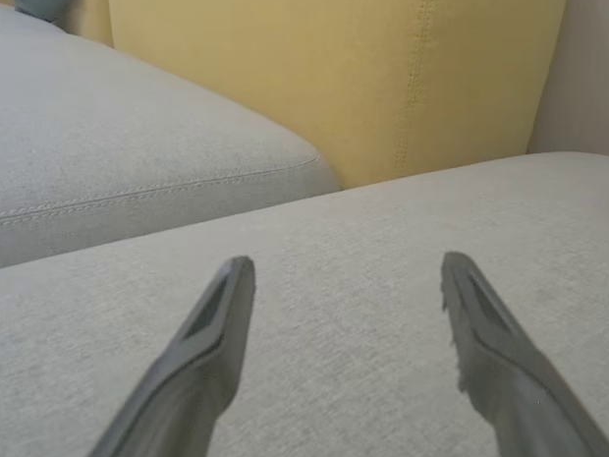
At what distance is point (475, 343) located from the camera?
0.075 m

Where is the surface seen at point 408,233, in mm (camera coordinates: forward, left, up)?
(292, -64, -3)

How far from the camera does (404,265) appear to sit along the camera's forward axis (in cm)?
25.3

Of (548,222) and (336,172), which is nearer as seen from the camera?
(548,222)

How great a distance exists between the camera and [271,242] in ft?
0.925

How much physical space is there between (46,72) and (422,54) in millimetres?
557

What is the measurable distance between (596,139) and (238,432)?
2.314 ft

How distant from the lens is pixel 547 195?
1.226ft

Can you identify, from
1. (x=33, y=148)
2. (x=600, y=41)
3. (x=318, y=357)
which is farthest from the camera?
(x=600, y=41)

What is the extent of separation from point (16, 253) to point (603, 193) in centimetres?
48.6

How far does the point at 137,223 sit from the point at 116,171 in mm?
56

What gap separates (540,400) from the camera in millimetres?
64

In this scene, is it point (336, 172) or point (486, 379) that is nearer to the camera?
point (486, 379)

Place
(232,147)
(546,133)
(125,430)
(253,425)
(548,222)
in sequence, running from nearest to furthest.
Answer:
(125,430)
(253,425)
(548,222)
(232,147)
(546,133)

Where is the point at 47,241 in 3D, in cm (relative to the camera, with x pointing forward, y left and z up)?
(40.8, 20.9, -1.0)

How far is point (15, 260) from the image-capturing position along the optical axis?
39.6 centimetres

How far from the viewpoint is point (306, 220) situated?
0.312 m

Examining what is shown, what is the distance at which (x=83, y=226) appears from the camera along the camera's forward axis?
1.392 ft

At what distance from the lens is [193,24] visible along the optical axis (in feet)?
3.027

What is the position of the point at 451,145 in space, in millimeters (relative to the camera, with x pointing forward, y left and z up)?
(601, -188, 106)

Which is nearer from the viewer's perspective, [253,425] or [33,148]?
[253,425]

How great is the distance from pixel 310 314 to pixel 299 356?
0.094ft

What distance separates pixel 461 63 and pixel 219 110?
0.316m
